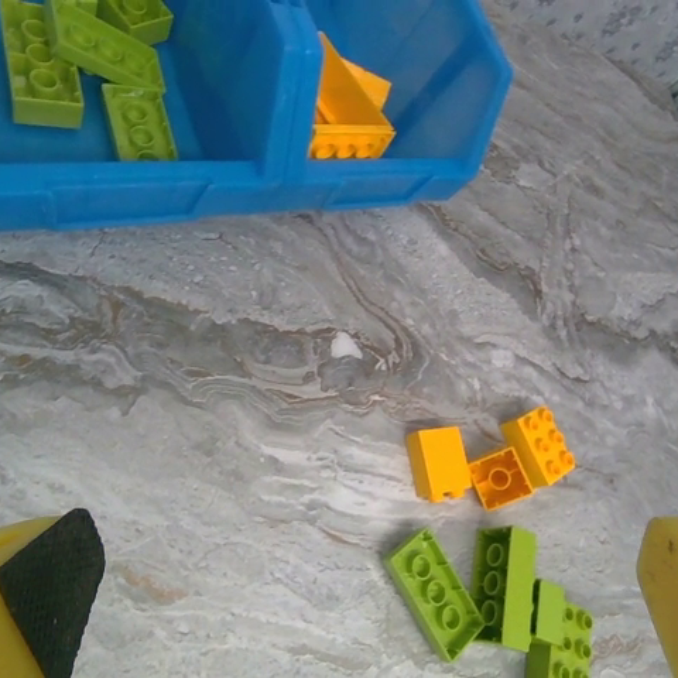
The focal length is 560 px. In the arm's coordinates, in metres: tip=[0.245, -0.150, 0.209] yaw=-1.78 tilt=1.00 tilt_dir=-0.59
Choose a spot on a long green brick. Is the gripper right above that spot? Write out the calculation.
Long green brick: pixel (89, 43)
Where the gripper would land: (147, 585)
Offset right in the picture ≈ -0.079 m
Offset up in the picture ≈ 0.263 m
Picture right, in the arm's axes = (cos(yaw), sin(yaw)) = (cos(-1.78), sin(-1.78)) = (-0.208, -0.978)
Picture up, in the arm's axes = (-sin(yaw), cos(yaw)) = (0.978, -0.208)
Move = offset right * picture right + offset up * picture up = -0.079 * (-0.208, -0.978) + 0.263 * (0.978, -0.208) = (0.274, 0.023) m
Goal = tip + move = (0.245, -0.150) + (0.274, 0.023) = (0.519, -0.127) m
Distance to move = sqrt(0.274^2 + 0.023^2) = 0.275 m
Lined up (within 0.02 m)? 0.275 >= 0.02, so no
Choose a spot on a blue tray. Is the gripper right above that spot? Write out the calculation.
Blue tray: pixel (240, 60)
Where the gripper would land: (147, 585)
Offset right in the picture ≈ -0.007 m (measured in the arm's xy plane; from this camera angle, the point appears right of the landing spot)
Offset up in the picture ≈ 0.247 m
Picture right, in the arm's axes = (cos(yaw), sin(yaw)) = (cos(-1.78), sin(-1.78)) = (-0.208, -0.978)
Picture up, in the arm's axes = (-sin(yaw), cos(yaw)) = (0.978, -0.208)
Move = offset right * picture right + offset up * picture up = -0.007 * (-0.208, -0.978) + 0.247 * (0.978, -0.208) = (0.243, -0.045) m
Goal = tip + move = (0.245, -0.150) + (0.243, -0.045) = (0.488, -0.195) m
Distance to move = sqrt(0.243^2 + (-0.045)^2) = 0.247 m
Lined up (within 0.02 m)? 0.247 >= 0.02, so no
